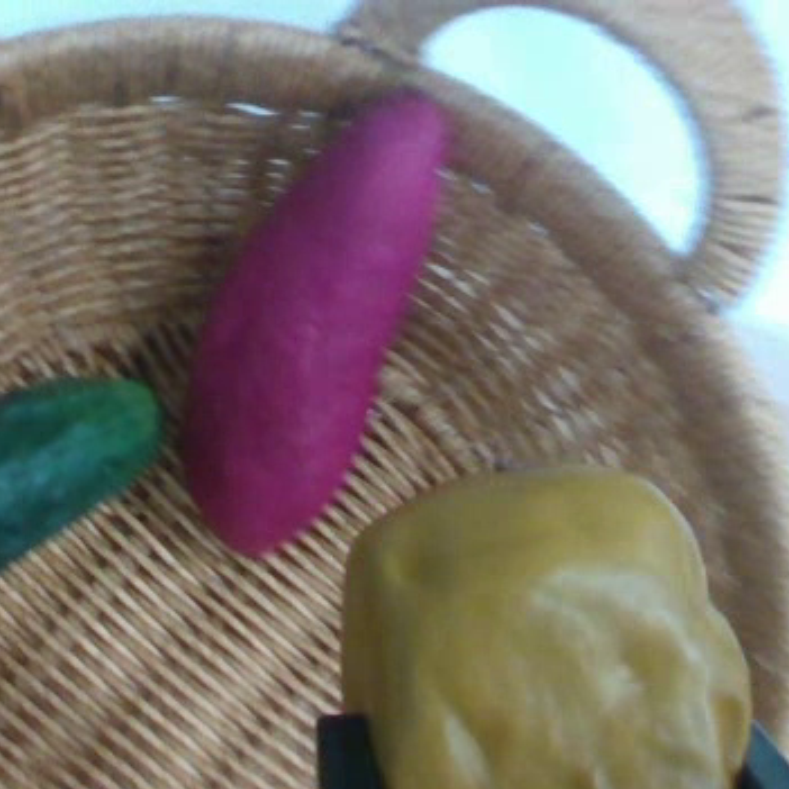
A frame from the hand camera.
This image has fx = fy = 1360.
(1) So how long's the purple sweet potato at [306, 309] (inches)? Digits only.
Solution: 4.3
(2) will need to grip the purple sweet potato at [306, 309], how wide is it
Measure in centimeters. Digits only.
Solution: 4.2
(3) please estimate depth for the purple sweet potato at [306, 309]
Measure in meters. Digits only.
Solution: 0.311
